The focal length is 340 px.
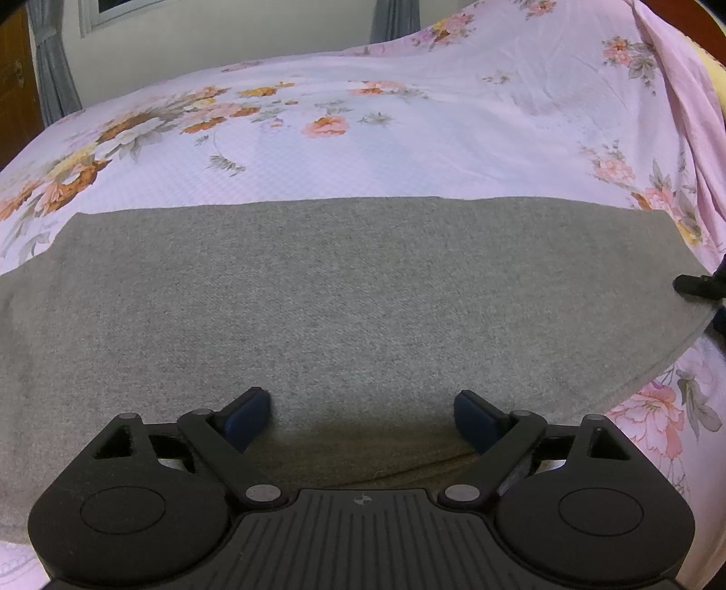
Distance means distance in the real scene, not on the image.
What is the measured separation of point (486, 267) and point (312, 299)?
106 millimetres

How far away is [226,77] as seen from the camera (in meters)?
0.63

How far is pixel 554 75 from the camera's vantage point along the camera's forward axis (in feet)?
1.36

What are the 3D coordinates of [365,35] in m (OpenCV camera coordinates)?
(0.011, -1.513, 1.381)

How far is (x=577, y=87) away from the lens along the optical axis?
1.272ft

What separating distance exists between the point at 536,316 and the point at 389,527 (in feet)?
0.53

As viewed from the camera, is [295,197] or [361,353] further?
[295,197]

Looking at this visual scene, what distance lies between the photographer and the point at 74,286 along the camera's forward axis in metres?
0.17

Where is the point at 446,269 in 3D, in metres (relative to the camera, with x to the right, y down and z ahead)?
(0.049, -0.026, 0.194)

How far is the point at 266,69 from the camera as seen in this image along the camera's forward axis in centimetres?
64.9

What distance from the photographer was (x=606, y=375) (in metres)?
0.16

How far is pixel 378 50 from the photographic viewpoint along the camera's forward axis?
33.05 inches

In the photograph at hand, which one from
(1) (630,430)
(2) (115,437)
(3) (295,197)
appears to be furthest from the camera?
(3) (295,197)

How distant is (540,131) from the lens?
405 mm

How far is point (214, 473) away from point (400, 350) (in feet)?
0.36

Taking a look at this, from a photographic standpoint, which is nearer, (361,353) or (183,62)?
(361,353)

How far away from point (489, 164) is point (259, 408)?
31.7cm

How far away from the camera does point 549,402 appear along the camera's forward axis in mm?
146

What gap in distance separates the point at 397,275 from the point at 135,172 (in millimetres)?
330

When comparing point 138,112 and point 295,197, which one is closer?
point 295,197

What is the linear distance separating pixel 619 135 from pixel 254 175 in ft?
1.72

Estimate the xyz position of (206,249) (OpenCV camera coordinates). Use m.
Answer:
(-0.097, -0.040, 0.192)

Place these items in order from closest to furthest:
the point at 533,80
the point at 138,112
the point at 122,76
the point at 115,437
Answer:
1. the point at 115,437
2. the point at 533,80
3. the point at 138,112
4. the point at 122,76
